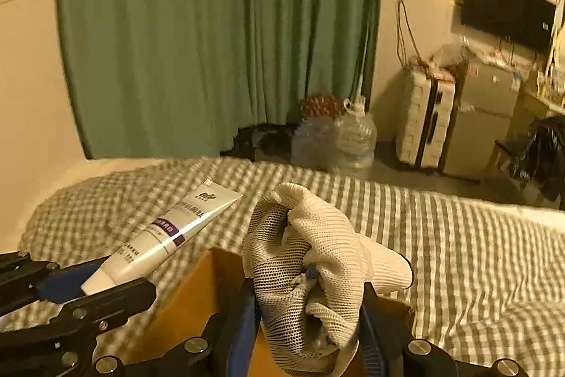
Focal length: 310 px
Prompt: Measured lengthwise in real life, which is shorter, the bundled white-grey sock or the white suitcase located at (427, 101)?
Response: bundled white-grey sock

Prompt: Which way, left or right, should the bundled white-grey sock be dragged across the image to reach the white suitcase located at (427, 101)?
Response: right

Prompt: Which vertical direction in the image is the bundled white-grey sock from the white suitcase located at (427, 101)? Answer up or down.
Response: down

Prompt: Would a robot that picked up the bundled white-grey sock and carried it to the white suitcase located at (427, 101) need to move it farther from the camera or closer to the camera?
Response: farther

